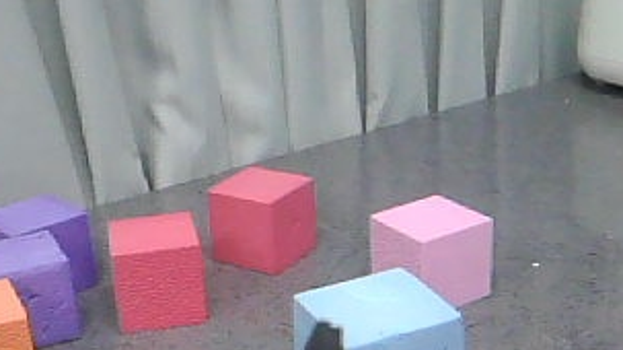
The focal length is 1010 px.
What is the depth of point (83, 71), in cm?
86.2
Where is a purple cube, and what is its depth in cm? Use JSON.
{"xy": [33, 262], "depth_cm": 66.9}
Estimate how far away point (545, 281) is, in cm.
73.7
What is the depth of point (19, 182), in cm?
86.3
